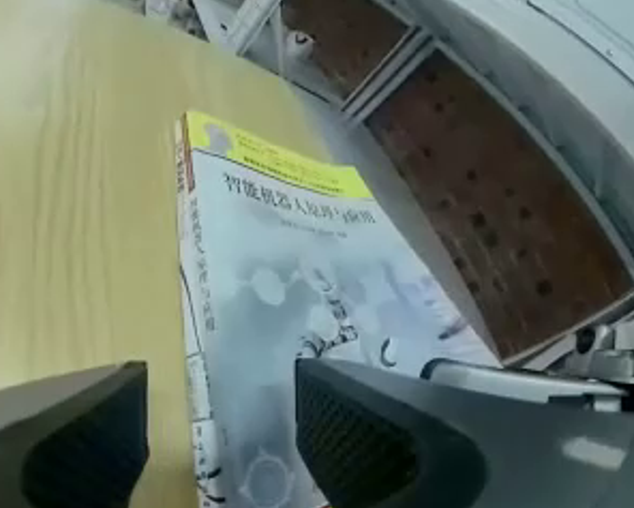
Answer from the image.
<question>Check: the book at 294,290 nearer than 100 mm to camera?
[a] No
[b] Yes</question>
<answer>a</answer>
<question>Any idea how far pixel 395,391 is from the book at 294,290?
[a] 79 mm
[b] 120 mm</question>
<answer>b</answer>
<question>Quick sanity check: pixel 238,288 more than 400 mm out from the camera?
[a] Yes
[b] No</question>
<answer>b</answer>
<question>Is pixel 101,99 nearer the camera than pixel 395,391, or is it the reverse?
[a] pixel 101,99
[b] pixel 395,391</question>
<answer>b</answer>
